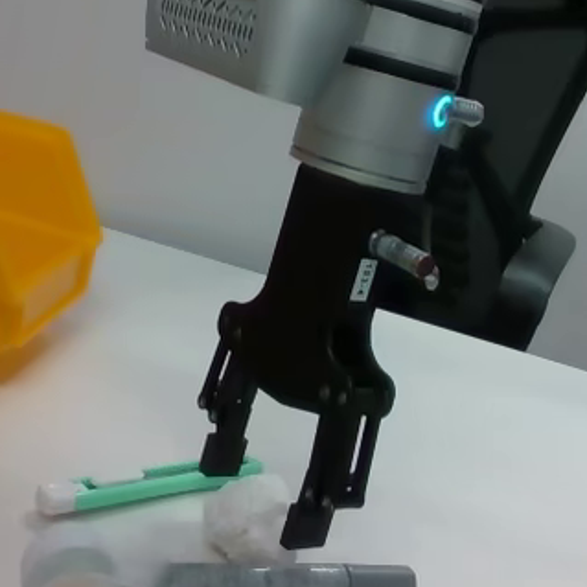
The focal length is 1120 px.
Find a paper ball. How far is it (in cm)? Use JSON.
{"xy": [247, 514], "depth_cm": 46.1}
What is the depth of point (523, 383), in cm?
76.1
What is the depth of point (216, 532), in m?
0.466
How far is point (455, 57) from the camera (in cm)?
39.6
